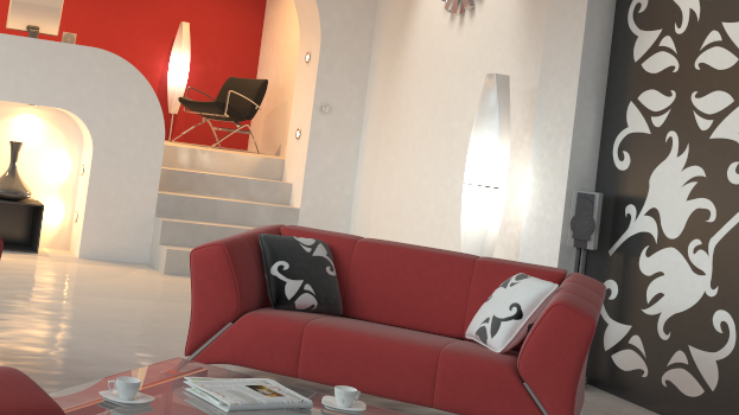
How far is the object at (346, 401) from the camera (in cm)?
361.4
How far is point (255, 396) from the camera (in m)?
3.559
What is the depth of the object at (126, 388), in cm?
334.5
